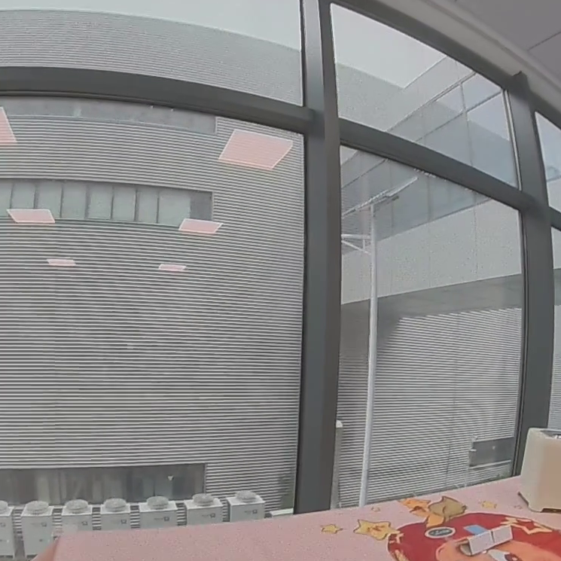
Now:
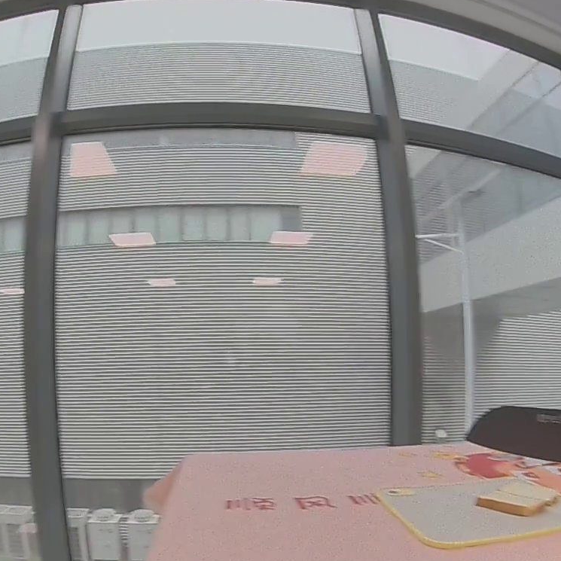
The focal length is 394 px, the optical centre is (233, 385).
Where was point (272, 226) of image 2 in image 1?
[183, 211]
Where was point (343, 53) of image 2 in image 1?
[278, 43]
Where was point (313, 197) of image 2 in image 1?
[230, 186]
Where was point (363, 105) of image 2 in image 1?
[296, 98]
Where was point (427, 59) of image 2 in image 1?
[369, 56]
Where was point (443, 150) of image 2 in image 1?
[368, 152]
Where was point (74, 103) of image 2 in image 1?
out of view
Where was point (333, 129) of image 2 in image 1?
[260, 118]
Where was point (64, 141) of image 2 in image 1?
out of view
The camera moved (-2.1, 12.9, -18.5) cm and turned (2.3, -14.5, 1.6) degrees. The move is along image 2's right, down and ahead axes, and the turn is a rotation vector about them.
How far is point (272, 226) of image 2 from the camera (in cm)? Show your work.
Match in image 1: (183, 211)
Lens distortion: too large to triangulate
Depth ≈ 157.7 cm
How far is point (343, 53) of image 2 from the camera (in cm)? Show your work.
Match in image 1: (278, 43)
Lens distortion: too large to triangulate
Depth ≈ 151.7 cm
